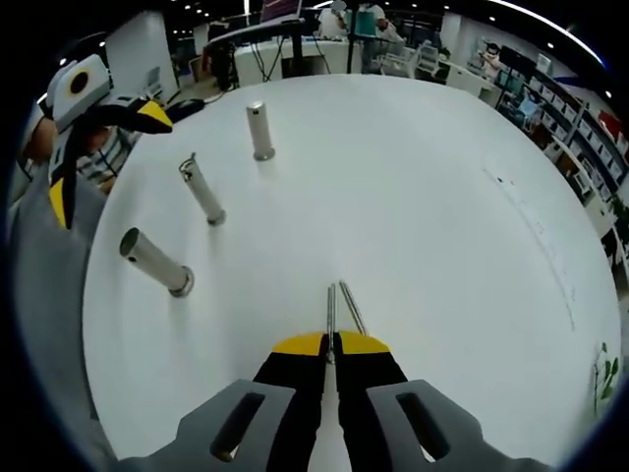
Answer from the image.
The range from the camera to the point at x=363, y=337 is 0.099 m.
The range from the camera to the point at x=465, y=206 is 0.187 m.
The range from the camera to the point at x=459, y=195 is 0.195 m.
